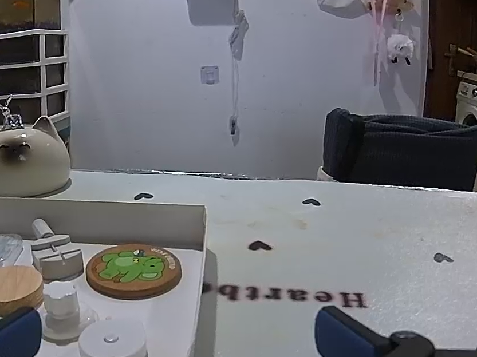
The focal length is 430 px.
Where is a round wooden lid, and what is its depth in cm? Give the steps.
Location: (129, 270)
Opposite edges: (86, 271), (181, 271)
Span in pixels = 181 - 86 = 95 px
Physical span ≈ 9.7 cm
Depth = focal length * physical span / span in pixels = 430 * 9.7 / 95 = 43.9 cm
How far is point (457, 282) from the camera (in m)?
0.401
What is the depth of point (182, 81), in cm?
129.5
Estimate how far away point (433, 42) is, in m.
2.772
